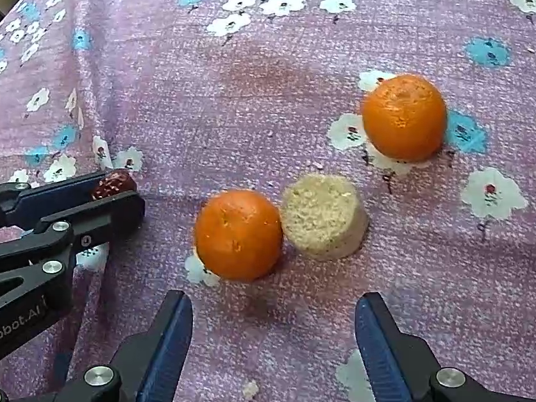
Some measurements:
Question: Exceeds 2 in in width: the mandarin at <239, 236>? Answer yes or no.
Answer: no

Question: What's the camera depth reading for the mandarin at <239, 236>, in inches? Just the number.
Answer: 5.4

